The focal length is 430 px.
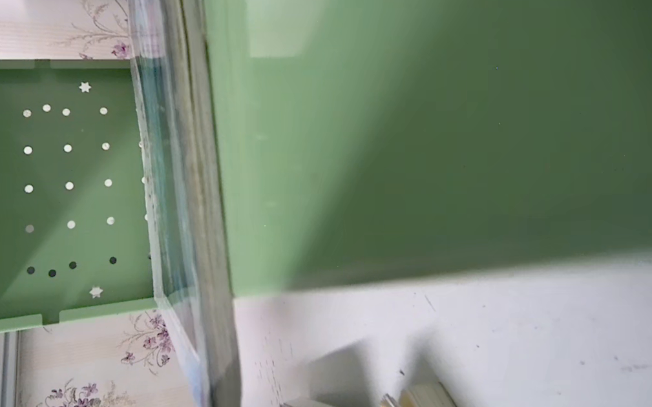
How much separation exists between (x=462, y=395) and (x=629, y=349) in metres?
0.089

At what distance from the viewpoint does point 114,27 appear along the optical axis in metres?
0.403

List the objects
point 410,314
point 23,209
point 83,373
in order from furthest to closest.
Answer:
point 83,373, point 23,209, point 410,314

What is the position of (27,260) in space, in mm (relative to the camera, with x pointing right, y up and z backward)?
(-228, -41, -296)

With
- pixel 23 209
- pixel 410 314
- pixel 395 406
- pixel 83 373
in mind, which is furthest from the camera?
pixel 83 373

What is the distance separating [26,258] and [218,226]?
297 millimetres

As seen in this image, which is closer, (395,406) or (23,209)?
(395,406)

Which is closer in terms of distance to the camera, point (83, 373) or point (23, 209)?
point (23, 209)

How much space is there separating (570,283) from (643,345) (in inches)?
1.00

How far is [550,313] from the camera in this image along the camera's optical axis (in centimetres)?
18.0

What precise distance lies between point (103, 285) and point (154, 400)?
55.1cm

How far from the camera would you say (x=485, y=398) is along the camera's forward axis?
0.710ft

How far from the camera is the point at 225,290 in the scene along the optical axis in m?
0.088

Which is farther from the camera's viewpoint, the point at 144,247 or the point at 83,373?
the point at 83,373

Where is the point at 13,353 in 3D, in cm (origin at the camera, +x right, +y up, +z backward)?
(-55.3, -24.9, -68.7)

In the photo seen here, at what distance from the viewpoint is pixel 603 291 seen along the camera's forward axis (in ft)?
0.531

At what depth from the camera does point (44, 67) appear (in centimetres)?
32.4

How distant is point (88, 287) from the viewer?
1.019 feet

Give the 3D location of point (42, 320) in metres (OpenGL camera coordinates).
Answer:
(-0.205, -0.080, -0.284)

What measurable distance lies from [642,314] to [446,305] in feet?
0.294

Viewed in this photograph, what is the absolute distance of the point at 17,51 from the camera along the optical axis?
1.273 feet

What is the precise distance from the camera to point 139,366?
781 millimetres

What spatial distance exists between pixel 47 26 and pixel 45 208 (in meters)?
0.187
